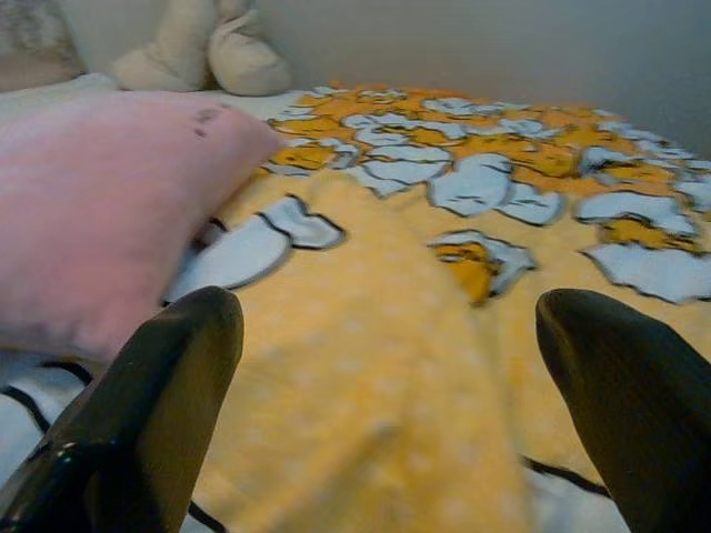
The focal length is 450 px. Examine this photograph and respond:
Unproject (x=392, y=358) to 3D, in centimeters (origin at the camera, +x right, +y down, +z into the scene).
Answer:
(2.2, 5.5, 26.5)

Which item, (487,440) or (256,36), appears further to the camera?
(256,36)

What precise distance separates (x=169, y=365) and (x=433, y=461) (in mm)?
191

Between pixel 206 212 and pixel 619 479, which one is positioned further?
pixel 206 212

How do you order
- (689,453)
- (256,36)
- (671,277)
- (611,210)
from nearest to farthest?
(689,453), (671,277), (611,210), (256,36)

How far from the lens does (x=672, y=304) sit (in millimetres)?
367

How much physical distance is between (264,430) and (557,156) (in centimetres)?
62.5

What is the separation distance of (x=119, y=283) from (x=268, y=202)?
0.693 feet

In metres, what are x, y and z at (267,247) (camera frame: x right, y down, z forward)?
(-0.071, -0.014, 0.367)

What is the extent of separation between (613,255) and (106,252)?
16.97 inches

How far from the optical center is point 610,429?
77 millimetres

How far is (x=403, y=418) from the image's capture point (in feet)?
0.791

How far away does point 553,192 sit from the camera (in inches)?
22.46

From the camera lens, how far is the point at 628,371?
7.2cm

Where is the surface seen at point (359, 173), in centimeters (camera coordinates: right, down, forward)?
(0.6, -12.9, 64.6)

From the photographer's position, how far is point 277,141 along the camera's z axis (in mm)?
575

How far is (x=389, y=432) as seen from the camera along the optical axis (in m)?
0.239

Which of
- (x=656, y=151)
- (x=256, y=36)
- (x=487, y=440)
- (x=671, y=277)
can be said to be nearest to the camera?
(x=487, y=440)

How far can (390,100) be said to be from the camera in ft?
3.628

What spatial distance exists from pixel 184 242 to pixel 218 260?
3.0cm

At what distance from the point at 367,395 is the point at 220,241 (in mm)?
202

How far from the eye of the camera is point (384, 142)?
793 millimetres
